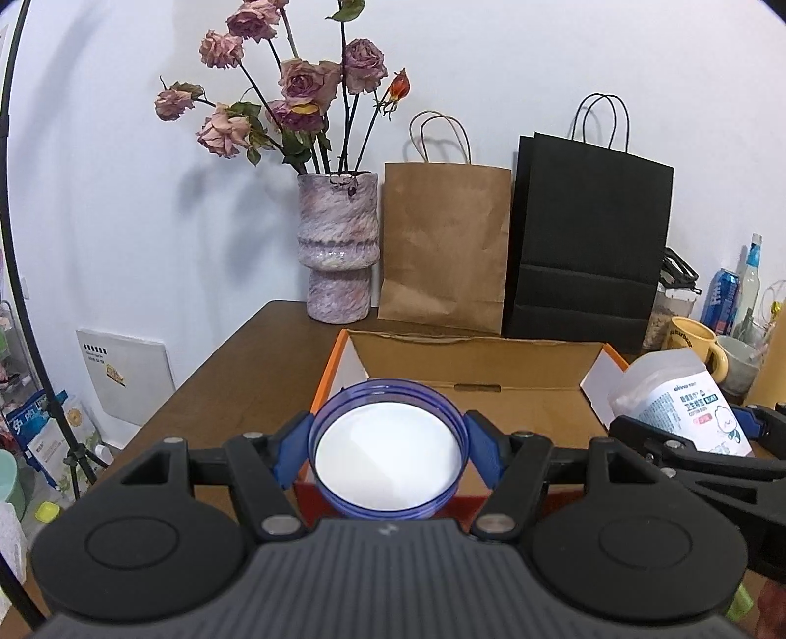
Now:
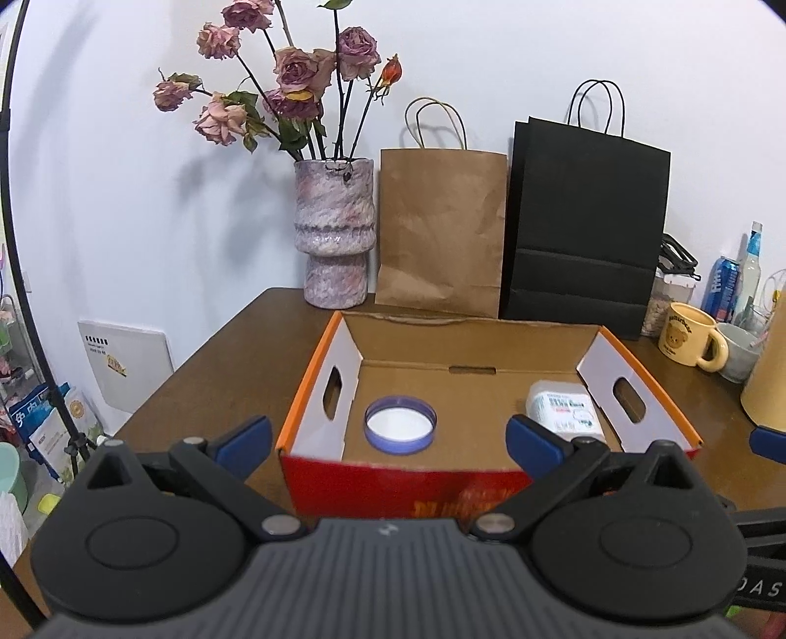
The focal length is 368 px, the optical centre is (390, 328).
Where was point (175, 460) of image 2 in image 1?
on the gripper
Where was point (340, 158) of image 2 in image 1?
[345, 171]
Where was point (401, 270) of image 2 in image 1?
[404, 284]
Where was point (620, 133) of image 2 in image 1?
[624, 148]
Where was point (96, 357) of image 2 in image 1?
[95, 366]
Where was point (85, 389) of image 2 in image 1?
[83, 398]
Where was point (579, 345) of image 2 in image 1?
[582, 363]
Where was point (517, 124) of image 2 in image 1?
[522, 139]
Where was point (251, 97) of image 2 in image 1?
[254, 108]
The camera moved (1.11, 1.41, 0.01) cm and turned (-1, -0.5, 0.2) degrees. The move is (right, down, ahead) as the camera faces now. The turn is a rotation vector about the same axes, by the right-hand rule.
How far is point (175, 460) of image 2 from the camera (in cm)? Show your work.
Same point in image 1: it moves with the camera, so can't triangulate
Estimated depth ≈ 7.9 cm
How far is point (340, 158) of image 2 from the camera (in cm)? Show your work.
Same point in image 1: (345, 171)
Lens distortion: too large to triangulate
Estimated depth ≈ 50.2 cm
